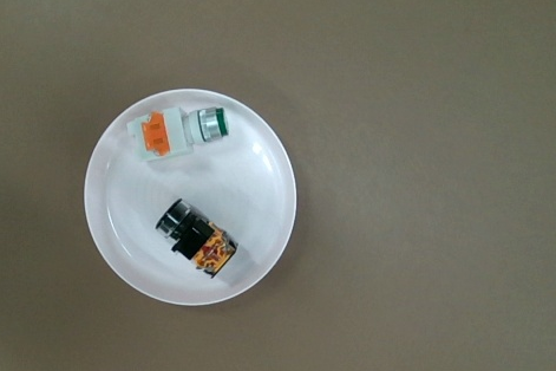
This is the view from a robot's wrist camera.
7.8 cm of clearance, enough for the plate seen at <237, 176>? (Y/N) N
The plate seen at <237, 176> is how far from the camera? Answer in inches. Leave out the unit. 15.6
